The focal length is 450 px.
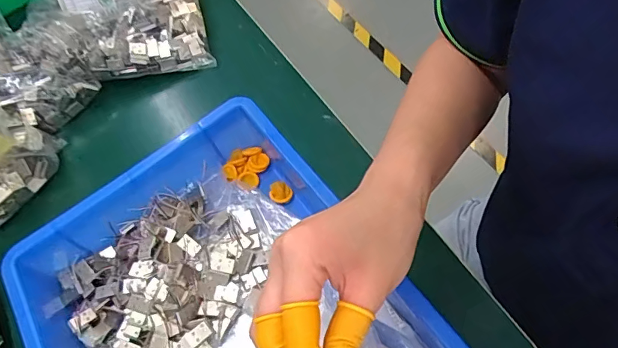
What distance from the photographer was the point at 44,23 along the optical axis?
21.75 inches

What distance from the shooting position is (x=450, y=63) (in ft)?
1.16

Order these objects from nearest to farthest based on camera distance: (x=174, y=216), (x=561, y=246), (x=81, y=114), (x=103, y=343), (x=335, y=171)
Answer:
(x=561, y=246)
(x=103, y=343)
(x=174, y=216)
(x=335, y=171)
(x=81, y=114)

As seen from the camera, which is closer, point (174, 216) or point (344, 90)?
point (174, 216)

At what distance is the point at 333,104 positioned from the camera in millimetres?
2193

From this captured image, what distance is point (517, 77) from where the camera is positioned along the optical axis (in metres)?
0.30

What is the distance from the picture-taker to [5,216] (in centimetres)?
45.4

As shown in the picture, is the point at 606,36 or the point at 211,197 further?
the point at 211,197

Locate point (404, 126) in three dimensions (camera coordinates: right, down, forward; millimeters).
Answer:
(65, -33, 309)

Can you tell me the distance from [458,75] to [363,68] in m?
1.84

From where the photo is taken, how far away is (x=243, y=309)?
1.194 feet

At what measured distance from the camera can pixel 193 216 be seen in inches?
16.07

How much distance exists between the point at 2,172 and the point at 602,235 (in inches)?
20.14

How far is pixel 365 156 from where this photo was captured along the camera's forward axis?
44.4 centimetres

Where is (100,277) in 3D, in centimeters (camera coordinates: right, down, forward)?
(-18.1, 9.0, 39.5)

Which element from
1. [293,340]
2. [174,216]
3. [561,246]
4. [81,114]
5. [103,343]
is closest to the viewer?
[293,340]

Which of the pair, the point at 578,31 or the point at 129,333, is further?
the point at 129,333

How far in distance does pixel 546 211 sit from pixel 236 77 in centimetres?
34.5

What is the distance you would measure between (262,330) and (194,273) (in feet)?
0.55

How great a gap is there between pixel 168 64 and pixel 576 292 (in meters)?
0.45

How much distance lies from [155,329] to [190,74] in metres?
0.28

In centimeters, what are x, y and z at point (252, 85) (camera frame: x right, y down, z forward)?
(-6.3, -9.7, 50.0)

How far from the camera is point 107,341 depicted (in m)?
0.36
